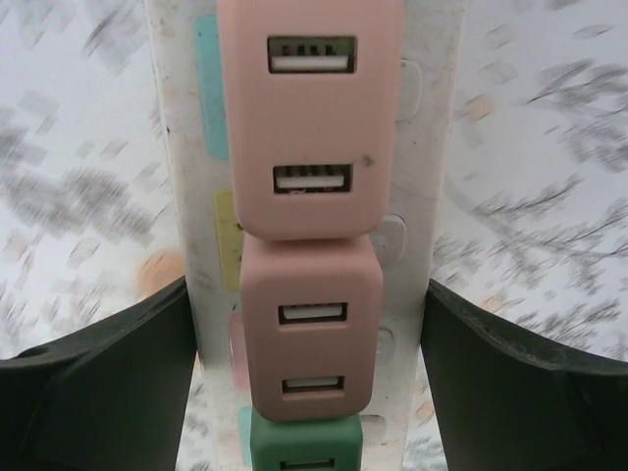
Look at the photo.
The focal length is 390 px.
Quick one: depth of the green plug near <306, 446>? 10.0 centimeters.
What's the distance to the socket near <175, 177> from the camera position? 10.3 centimeters.
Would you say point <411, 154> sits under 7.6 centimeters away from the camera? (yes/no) No.
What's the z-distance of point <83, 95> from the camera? 12.0 centimeters.
